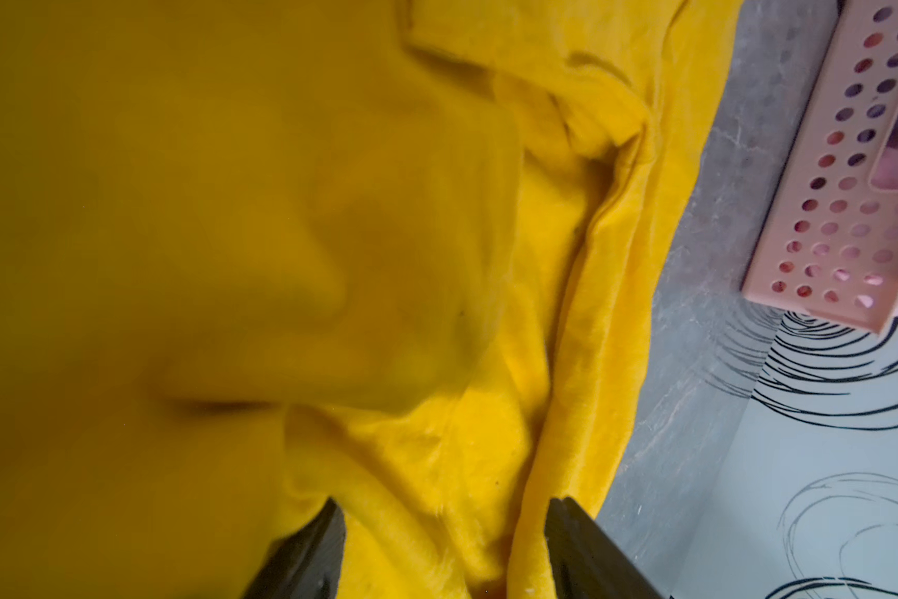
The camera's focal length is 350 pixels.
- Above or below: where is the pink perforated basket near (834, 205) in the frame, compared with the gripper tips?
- above
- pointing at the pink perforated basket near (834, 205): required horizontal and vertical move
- right: 0.285 m, up: 0.039 m
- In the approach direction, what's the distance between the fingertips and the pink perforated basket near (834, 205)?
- 0.197 m
